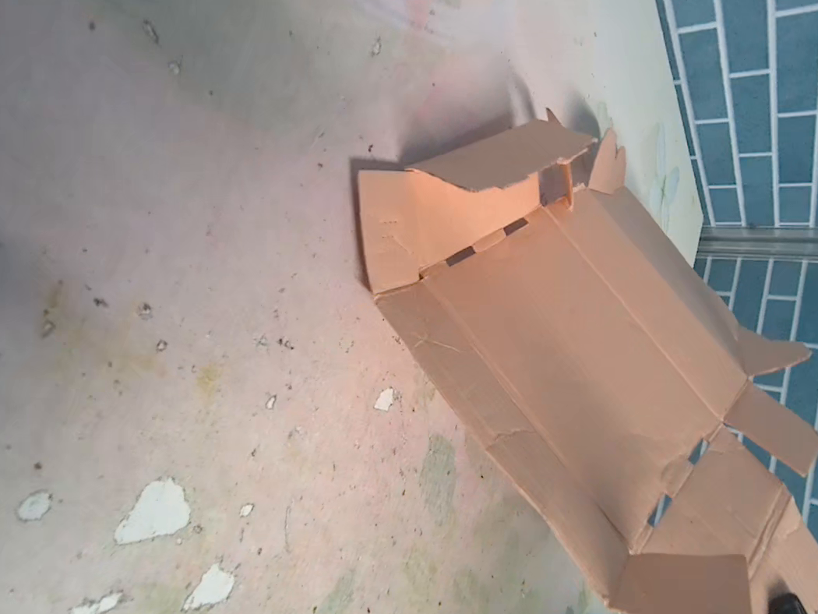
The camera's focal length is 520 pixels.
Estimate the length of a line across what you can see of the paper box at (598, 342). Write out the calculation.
True size ≈ 26.5 cm
Edges: (449, 153), (812, 612)
Size in the image = √((812 - 449)² + (612 - 153)²) = 585 px
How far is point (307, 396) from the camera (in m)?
0.20
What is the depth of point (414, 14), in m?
0.23
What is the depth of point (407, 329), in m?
0.23
